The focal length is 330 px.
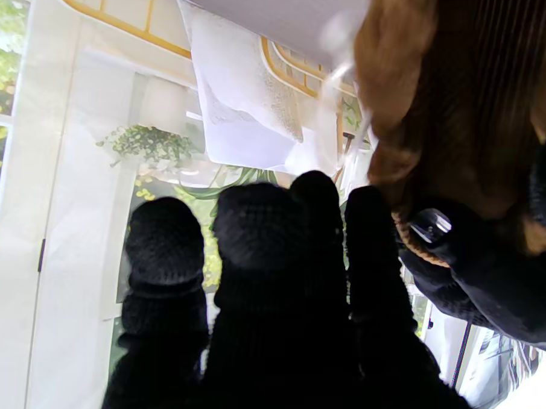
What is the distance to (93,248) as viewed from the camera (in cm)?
43.2

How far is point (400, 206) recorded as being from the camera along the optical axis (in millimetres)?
140

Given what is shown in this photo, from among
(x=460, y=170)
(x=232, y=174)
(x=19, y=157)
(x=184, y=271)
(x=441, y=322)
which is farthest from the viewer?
(x=441, y=322)

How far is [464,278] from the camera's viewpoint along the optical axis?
126mm

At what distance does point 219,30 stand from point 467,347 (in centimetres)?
112.5

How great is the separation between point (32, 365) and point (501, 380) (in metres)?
1.57

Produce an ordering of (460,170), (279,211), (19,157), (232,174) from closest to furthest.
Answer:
(279,211)
(460,170)
(19,157)
(232,174)

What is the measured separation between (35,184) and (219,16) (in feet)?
1.03

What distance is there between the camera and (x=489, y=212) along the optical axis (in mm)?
128

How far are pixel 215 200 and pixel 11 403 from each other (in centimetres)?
34.3

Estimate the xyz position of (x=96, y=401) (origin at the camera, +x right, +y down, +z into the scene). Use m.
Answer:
(-0.234, 0.262, 0.449)

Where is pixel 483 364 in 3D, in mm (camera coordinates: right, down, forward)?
(746, 567, 1118)

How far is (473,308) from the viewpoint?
0.15 meters

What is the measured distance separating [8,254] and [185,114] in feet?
0.87

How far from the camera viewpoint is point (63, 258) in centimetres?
41.2

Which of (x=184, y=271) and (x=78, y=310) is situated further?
(x=78, y=310)

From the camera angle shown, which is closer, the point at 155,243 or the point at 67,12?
the point at 155,243

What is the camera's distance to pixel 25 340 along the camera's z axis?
392 millimetres

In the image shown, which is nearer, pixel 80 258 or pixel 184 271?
pixel 184 271

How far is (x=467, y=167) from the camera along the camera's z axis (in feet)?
0.42

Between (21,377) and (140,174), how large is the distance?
272mm

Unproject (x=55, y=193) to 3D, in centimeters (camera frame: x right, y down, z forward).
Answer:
(-25.3, -1.4, 39.8)

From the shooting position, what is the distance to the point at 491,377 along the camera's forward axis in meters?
1.19
